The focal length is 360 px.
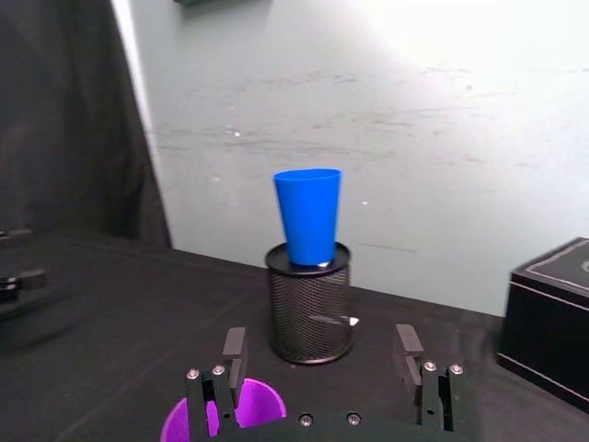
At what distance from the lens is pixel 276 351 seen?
36.4 centimetres

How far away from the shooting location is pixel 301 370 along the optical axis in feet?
1.115

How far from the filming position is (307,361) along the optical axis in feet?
1.128

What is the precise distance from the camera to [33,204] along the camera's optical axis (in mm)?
803

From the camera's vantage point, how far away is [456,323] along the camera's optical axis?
0.395 m

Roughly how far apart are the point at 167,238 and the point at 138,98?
410mm

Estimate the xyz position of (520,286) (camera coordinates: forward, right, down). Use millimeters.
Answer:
(297, 187, 54)

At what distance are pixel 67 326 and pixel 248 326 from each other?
223 mm

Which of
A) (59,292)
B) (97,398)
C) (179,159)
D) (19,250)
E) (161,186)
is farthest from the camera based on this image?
(161,186)

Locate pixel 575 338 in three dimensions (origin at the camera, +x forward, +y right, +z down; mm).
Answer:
(270, 212, 88)

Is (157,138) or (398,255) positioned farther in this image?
(157,138)

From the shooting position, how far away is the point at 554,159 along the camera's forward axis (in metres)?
0.549

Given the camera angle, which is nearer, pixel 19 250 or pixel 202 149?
pixel 19 250

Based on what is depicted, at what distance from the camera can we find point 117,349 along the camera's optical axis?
38.6 centimetres

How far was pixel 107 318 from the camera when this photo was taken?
1.479 feet

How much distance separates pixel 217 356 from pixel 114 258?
14.78 inches

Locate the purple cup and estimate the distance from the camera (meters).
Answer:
[261, 405], 0.215 meters

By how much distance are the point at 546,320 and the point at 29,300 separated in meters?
0.618
